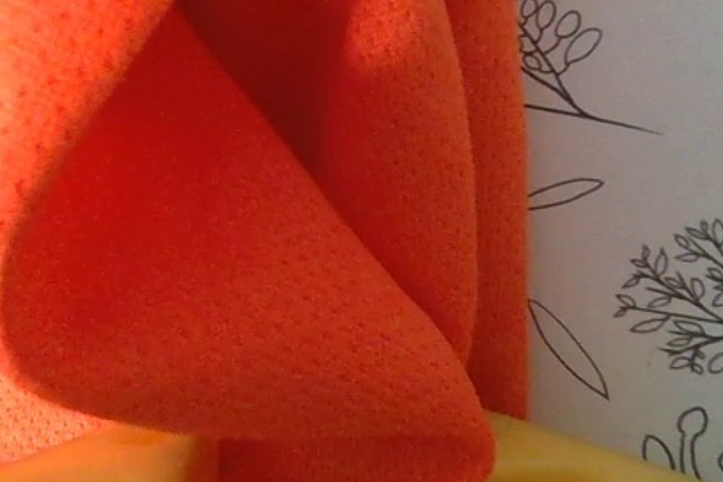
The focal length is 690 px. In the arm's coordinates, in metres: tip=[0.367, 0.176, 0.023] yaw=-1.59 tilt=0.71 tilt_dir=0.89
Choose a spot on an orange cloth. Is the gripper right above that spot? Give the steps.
Orange cloth: pixel (208, 183)
Going straight down, the gripper lands at: (309, 427)
Gap right in the image ≈ 0.004 m
Gap up in the image ≈ 0.034 m
Image right, in the arm's axes = (cos(yaw), sin(yaw)) = (cos(-1.59), sin(-1.59)) = (-0.019, -1.000)
Image up, in the arm's axes = (-sin(yaw), cos(yaw)) = (1.000, -0.019)
Move = gap right · image right + gap up · image up = 0.004 · (-0.019, -1.000) + 0.034 · (1.000, -0.019) = (0.034, -0.005) m
Target = tip + move = (0.367, 0.176) + (0.034, -0.005) = (0.401, 0.171) m
Length of the move = √(0.034² + (-0.005)²) = 0.034 m
Lined up (within 0.02 m)? 0.034 ≥ 0.02, so no
